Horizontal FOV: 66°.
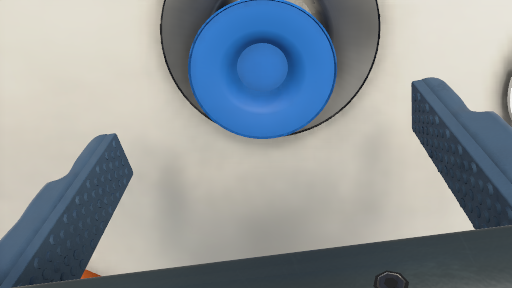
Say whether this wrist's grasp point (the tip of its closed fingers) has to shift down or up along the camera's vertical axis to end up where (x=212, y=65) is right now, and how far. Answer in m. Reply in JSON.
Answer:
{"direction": "up", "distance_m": 0.033}

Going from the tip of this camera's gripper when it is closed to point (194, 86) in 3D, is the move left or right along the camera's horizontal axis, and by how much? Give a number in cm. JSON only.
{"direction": "left", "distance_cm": 3.3}

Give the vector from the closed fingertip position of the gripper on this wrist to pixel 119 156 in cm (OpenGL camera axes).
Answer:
(-5.5, -1.0, -0.1)

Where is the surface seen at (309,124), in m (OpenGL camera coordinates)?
(0.030, 0.011, -0.224)

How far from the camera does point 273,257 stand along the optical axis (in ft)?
0.22

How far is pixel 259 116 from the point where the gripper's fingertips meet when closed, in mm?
54

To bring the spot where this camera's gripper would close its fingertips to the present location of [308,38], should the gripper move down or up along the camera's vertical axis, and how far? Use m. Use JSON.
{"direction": "up", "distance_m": 0.043}

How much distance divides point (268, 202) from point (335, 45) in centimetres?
11.4

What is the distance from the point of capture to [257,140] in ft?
0.79

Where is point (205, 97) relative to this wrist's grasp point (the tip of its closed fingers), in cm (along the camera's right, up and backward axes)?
(-2.8, 1.8, -4.8)

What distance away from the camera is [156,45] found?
0.695 ft

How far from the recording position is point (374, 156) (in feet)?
0.80

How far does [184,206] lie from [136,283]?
8.06 inches

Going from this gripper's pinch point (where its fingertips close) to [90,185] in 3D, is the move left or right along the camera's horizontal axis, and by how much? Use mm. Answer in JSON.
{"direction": "left", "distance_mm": 56}

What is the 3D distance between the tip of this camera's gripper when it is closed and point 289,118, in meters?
0.06

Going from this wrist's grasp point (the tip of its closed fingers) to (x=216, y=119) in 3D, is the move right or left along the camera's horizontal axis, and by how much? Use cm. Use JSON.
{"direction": "left", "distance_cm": 2.3}

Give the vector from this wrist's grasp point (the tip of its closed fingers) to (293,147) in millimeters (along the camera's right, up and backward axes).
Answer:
(21, -7, -90)

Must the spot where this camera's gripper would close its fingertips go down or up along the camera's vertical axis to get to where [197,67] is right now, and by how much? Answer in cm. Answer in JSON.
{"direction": "up", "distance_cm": 3.2}

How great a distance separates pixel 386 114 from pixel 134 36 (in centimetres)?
14.6

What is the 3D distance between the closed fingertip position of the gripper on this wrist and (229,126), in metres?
0.06
